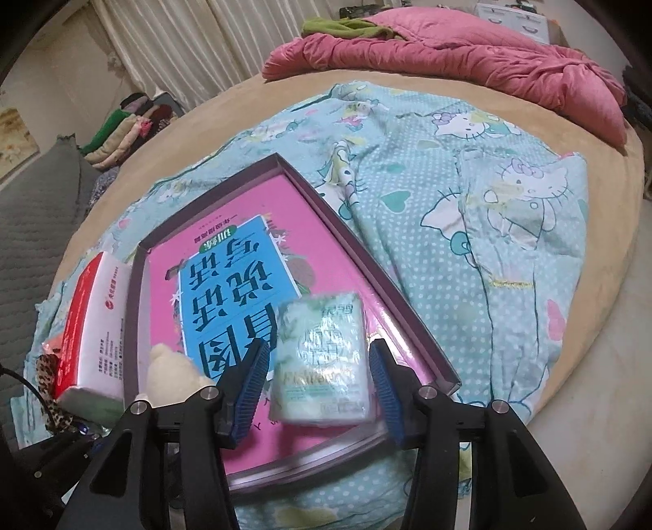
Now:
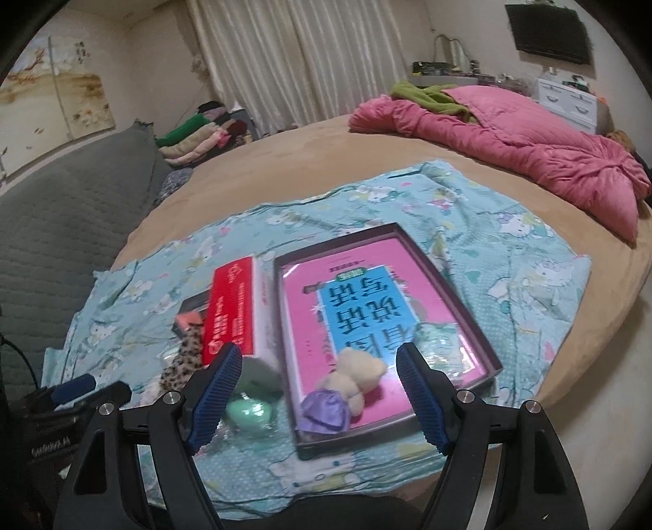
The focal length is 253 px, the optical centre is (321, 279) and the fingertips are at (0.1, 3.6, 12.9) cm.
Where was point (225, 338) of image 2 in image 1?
[64, 365]
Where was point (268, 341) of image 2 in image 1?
[103, 360]
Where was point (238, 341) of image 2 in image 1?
[67, 369]
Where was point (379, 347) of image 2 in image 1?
[238, 349]
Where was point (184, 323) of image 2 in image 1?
[48, 351]
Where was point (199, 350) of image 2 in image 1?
[47, 384]
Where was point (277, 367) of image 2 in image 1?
[118, 393]
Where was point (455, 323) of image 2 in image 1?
[355, 292]
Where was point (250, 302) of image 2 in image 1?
[85, 313]
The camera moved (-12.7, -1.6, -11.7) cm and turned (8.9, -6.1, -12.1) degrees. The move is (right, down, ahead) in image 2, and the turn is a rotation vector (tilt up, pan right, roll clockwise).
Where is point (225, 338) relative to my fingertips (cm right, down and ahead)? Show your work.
In image 1: (64, 365)
Lens distortion: too large to triangulate
Depth ≈ 25.7 cm
Right of the camera ≈ -10.5 cm
Down from the camera ≈ 6.5 cm
From the fingertips = (right, down, depth) − fingertips = (-10.5, 6.5, 25.7) − (0.1, 3.6, 12.9) = (-10.6, 2.9, 12.8) cm
Between the fingers? no
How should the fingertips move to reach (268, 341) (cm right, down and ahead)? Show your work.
In image 1: (103, 360)
Lens distortion: too large to triangulate
Depth ≈ 27.9 cm
Right of the camera ≈ -6.1 cm
Down from the camera ≈ 7.2 cm
From the fingertips = (right, down, depth) − fingertips = (-6.1, 7.2, 27.9) − (0.1, 3.6, 12.9) = (-6.2, 3.6, 15.0) cm
Between the fingers? no
